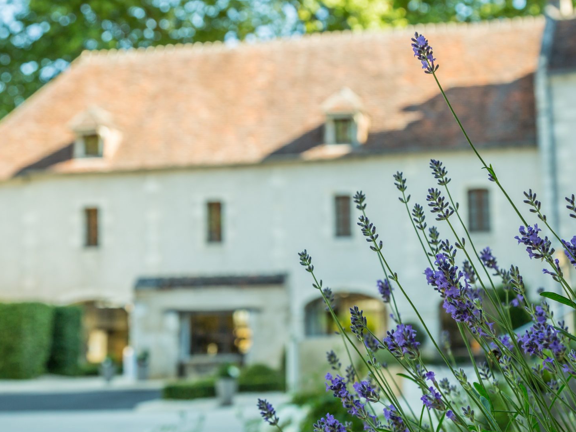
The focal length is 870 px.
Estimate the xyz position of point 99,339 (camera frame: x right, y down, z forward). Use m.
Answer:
(-4.99, 3.30, 23.44)

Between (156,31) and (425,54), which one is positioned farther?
(156,31)

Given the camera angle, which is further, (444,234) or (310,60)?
(310,60)

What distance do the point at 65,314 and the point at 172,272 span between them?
2.86 metres

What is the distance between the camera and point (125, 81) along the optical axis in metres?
23.5

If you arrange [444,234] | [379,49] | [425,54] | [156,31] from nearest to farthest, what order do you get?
[425,54] < [444,234] < [379,49] < [156,31]

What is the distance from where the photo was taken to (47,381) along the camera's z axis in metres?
20.2

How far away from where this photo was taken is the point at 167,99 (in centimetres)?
2278

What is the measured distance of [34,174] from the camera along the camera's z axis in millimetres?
22227

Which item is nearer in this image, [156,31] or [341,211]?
[341,211]

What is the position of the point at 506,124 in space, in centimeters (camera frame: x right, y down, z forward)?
(490, -205, 1929)

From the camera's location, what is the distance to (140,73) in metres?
23.6

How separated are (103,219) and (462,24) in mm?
10522

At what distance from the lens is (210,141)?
21.4 metres

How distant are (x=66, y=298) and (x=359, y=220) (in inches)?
849

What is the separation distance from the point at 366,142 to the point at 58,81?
29.4 ft

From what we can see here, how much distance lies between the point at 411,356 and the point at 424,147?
18.5 meters

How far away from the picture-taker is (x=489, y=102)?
781 inches

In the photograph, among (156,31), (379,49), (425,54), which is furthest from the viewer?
(156,31)

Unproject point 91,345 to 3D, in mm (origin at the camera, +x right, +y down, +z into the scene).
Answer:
(-5179, 3413, 23310)

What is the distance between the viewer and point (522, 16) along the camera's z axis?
24248mm

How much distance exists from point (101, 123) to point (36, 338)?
5.36 metres

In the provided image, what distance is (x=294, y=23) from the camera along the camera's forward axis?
985 inches
